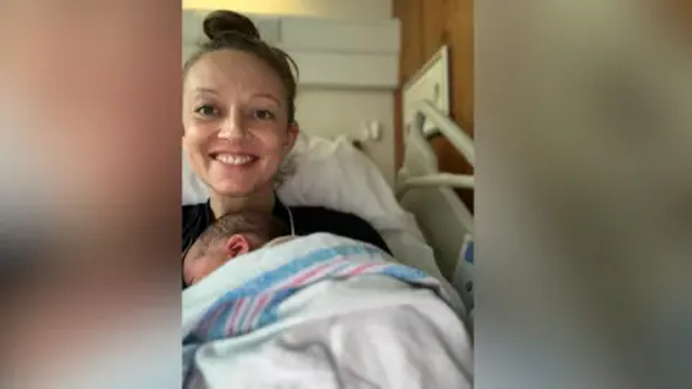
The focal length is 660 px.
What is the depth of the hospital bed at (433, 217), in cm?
100.7
